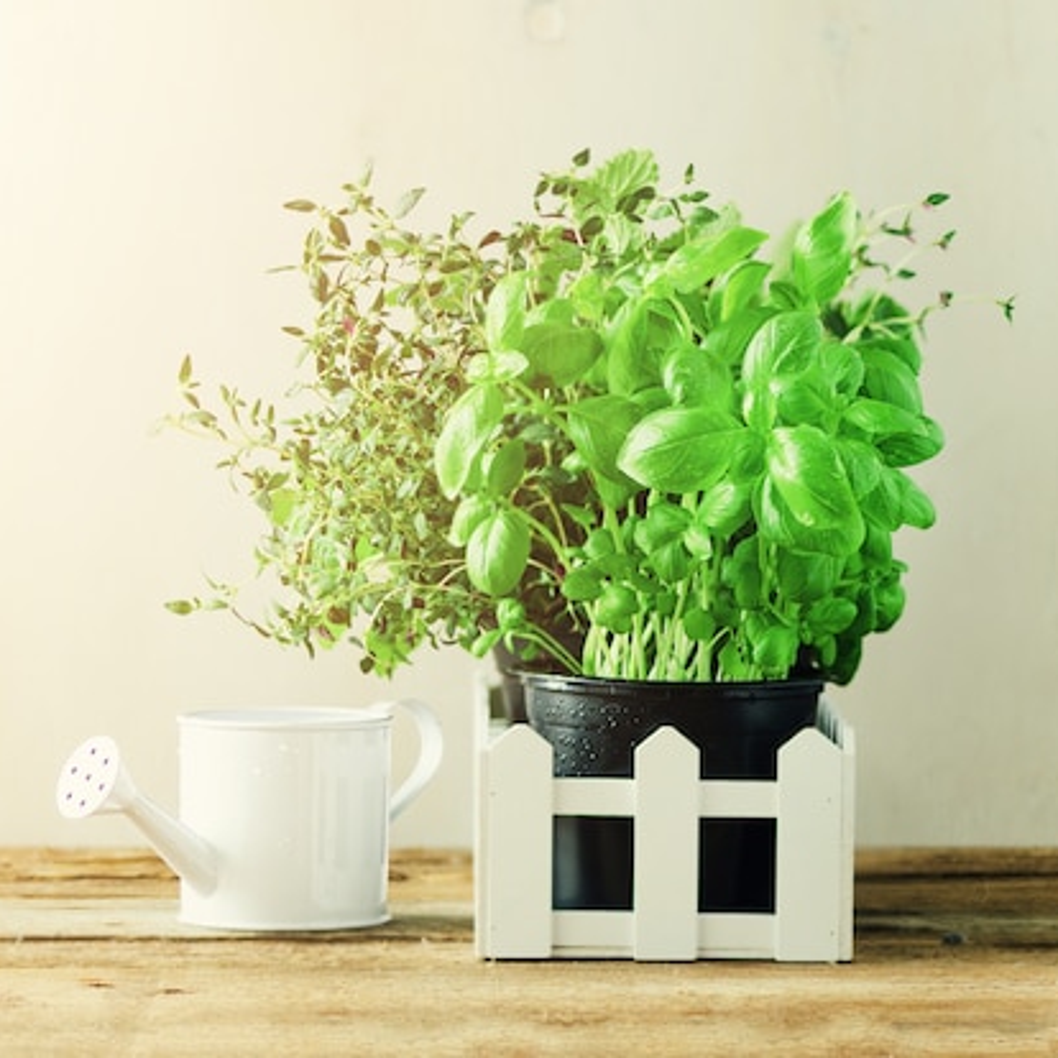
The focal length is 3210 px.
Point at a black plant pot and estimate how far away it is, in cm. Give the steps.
Position in the image: (609, 752)
Edges: (555, 775), (816, 719)
Size in pixels = √((816 − 555)² + (775 − 719)²) = 267 px
Physical size ≈ 10.5 cm
Distance from the camera = focal length × physical size / size in pixels = 3210 × 10.5 / 267 = 126.2 cm
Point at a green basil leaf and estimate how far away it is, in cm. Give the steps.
Position in the image: (811, 491)
Edges: (783, 428), (836, 553)
Size in pixels = √((836 − 783)² + (553 − 428)²) = 136 px
Physical size ≈ 4.9 cm
Distance from the camera = focal length × physical size / size in pixels = 3210 × 4.9 / 136 = 115.7 cm
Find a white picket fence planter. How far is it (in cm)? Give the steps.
Position in the image: (663, 847)
Edges: (479, 847), (852, 847)
Size in pixels = 852 − 479 = 373 px
Physical size ≈ 14.6 cm
Distance from the camera = focal length × physical size / size in pixels = 3210 × 14.6 / 373 = 125.6 cm
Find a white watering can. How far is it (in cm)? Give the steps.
Position in the image: (272, 813)
Edges: (62, 813), (410, 803)
Size in pixels = √((410 − 62)² + (813 − 803)²) = 348 px
Physical size ≈ 14.4 cm
Distance from the camera = focal length × physical size / size in pixels = 3210 × 14.4 / 348 = 132.8 cm
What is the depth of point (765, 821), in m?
1.26
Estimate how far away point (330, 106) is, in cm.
153.7
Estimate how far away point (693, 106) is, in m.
1.53
